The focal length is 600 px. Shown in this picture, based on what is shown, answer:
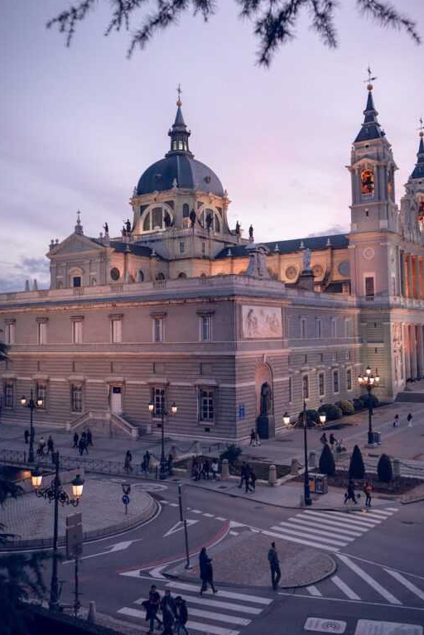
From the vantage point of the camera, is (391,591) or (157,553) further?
(157,553)

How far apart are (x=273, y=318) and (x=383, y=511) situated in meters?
22.2

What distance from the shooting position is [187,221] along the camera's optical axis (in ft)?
246

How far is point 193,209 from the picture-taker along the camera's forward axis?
3062 inches

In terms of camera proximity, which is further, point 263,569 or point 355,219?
point 355,219

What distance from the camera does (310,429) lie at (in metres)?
50.2

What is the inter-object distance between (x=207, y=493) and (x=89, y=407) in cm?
2177

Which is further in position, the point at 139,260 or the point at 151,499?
the point at 139,260

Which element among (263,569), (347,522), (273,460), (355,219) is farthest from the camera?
(355,219)

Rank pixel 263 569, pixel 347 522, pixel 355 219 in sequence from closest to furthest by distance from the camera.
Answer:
1. pixel 263 569
2. pixel 347 522
3. pixel 355 219

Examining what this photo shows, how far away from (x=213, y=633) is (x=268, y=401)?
3126 centimetres

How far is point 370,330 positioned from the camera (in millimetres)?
67204

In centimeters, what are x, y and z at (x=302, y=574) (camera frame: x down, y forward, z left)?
(815, 1928, -288)

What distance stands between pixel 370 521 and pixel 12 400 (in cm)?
3918

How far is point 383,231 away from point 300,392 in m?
24.2

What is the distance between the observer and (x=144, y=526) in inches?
997

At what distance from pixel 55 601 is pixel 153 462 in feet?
66.6

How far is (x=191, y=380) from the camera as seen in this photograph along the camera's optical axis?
4432 centimetres

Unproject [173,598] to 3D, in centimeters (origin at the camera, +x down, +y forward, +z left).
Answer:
(758, 1657, 103)

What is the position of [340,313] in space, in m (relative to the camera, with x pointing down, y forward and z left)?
(-0.44, 62.68, -13.52)

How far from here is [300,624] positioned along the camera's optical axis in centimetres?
1595

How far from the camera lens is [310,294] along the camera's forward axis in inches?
2189

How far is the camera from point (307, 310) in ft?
182
